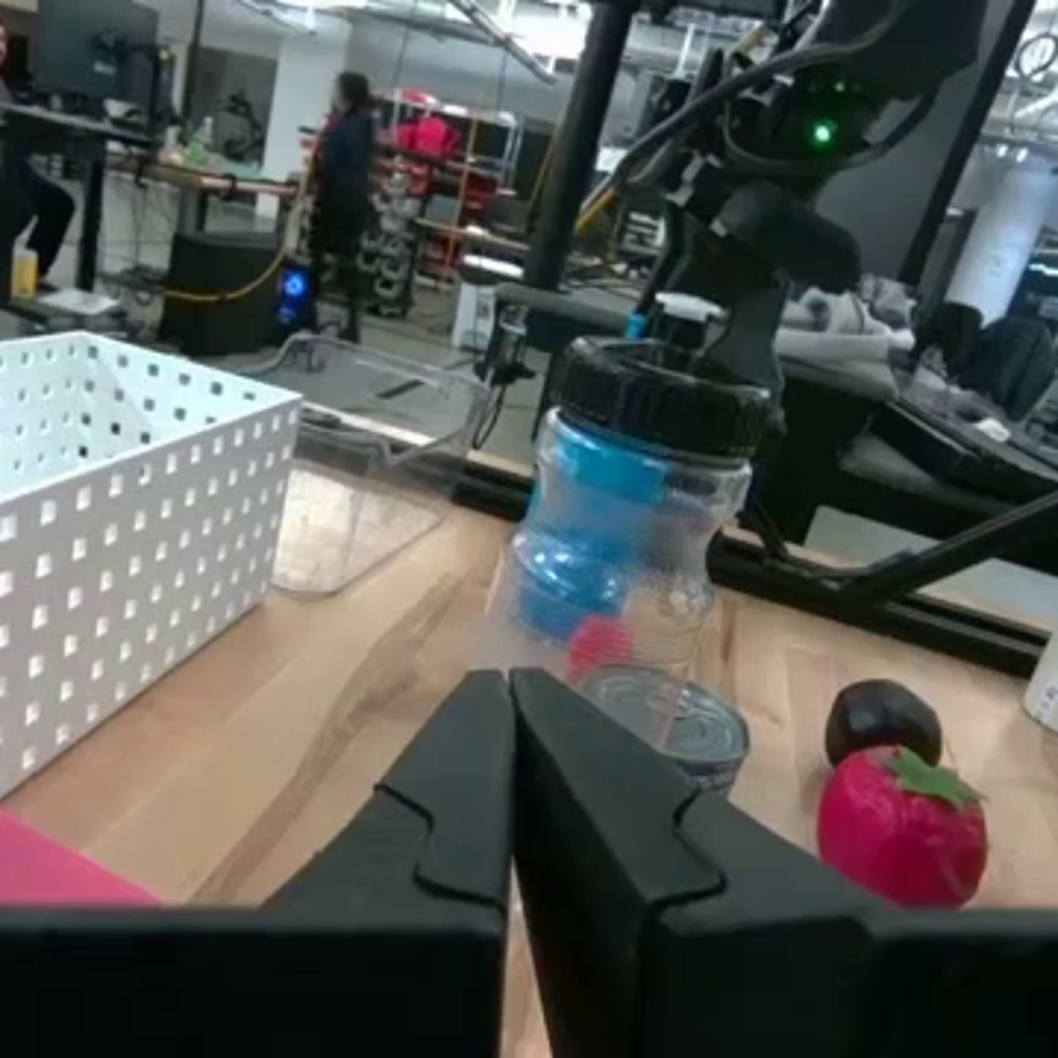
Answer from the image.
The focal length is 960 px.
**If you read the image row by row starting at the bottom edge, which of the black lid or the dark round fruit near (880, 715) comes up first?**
the dark round fruit

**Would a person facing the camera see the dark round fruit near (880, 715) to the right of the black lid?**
no

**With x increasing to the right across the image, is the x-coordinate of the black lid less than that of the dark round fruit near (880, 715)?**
yes

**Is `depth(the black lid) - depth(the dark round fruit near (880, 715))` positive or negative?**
negative

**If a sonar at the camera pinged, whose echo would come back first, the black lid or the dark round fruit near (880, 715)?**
the black lid

